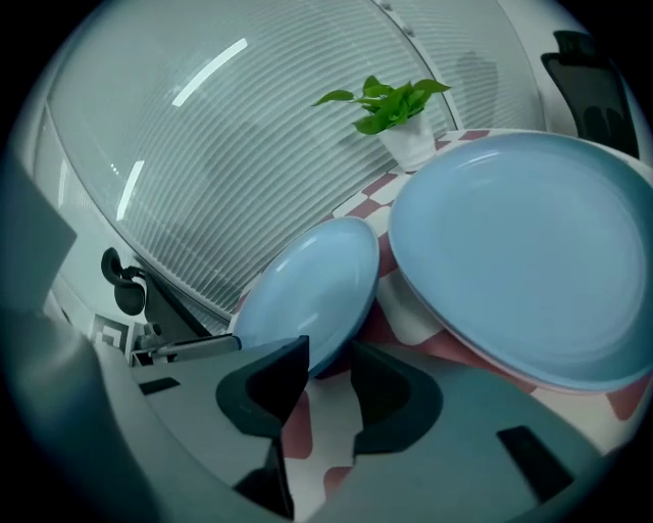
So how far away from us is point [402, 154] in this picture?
9.6 inches.
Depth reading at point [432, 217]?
5.6 inches.
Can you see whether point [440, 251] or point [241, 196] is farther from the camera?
Point [241, 196].
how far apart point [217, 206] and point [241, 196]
3.0 inches.
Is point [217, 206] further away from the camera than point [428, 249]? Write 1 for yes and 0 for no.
1
